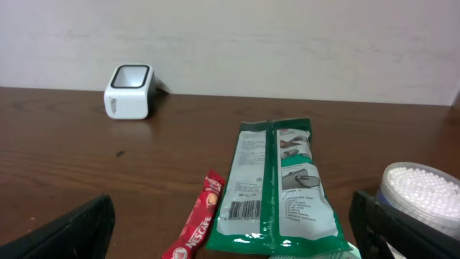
Robot, how far forward along the gripper's axis is the packet at (x=192, y=241) from your fingertips (centimeters)?
=> 10.5
Robot, how far forward along the gripper's axis is the barcode from your fingertips (centimeters)?
=> 13.5
Up or down relative to the camera picture to get the arm pointing at the packet at (x=192, y=241)?
=> down
How much do the fingers need to go left or right to get in line with the packet at (x=192, y=241) (centimeters)? Count left as positive.
=> 3.9
Right or left: which way to slide the gripper toward the barcode?
=> right
